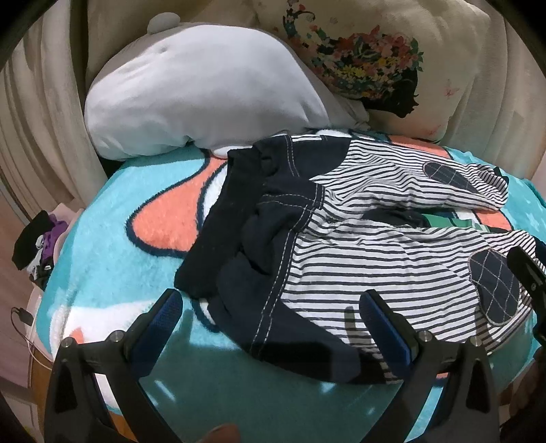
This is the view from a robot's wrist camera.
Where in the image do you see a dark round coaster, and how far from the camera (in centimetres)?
This photo doesn't show any dark round coaster.

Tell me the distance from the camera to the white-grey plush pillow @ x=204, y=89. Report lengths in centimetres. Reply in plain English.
About 19.1 cm from the camera.

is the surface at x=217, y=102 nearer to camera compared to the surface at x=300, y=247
No

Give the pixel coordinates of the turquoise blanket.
x=112, y=269

